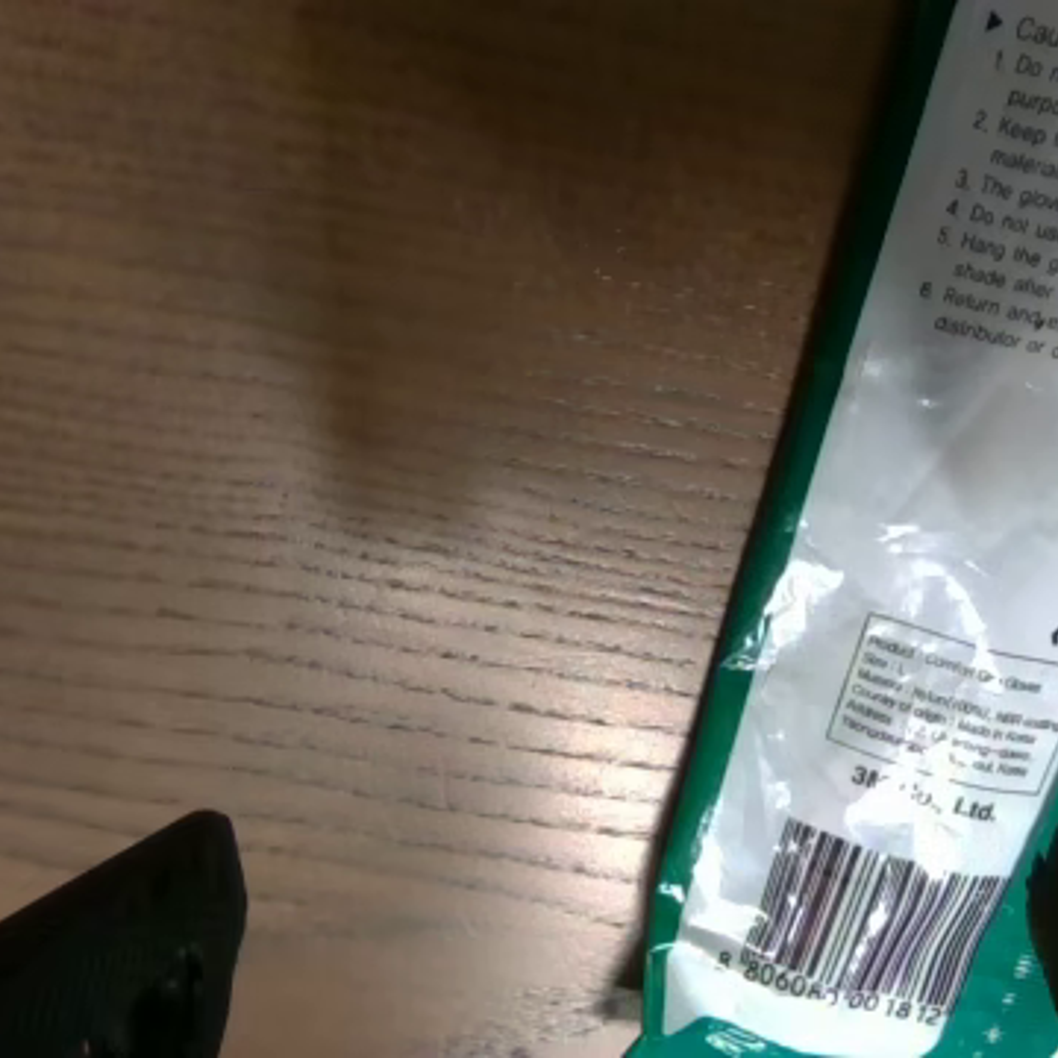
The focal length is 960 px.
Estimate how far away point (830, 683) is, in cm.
14.1
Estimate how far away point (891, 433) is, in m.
0.128
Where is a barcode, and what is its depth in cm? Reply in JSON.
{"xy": [871, 927], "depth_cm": 15.2}
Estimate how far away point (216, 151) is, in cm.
12.2
